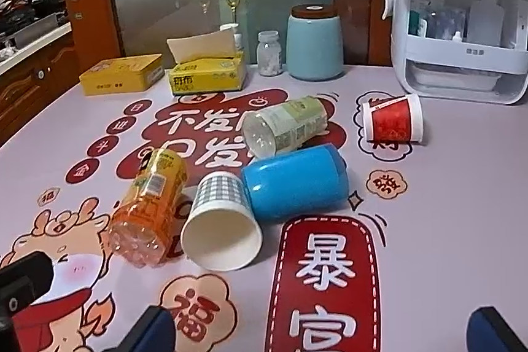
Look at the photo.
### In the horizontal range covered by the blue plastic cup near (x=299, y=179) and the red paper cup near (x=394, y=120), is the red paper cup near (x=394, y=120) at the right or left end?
right

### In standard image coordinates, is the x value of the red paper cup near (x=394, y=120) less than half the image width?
no

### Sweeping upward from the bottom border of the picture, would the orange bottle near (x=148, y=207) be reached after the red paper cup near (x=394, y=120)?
no

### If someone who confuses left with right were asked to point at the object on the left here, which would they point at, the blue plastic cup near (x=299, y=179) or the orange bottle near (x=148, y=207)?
the blue plastic cup

